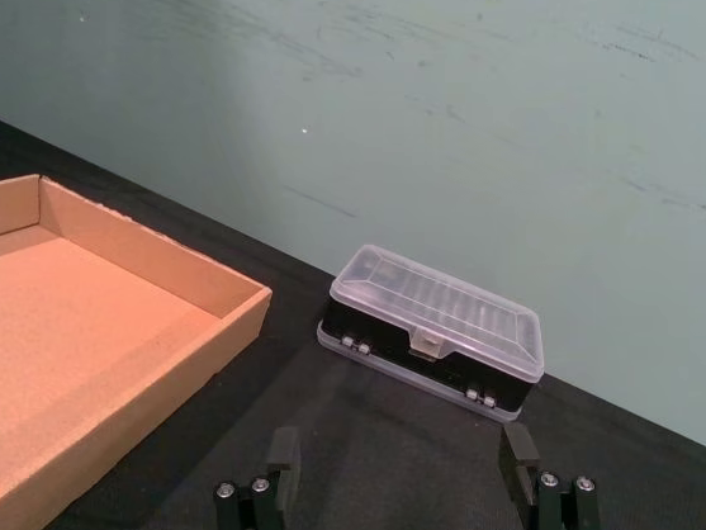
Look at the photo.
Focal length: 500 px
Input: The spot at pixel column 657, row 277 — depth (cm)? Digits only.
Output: 60.4
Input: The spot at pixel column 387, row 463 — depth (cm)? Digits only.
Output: 28.4
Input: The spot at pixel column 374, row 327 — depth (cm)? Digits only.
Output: 34.3
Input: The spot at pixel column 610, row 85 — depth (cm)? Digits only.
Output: 55.4
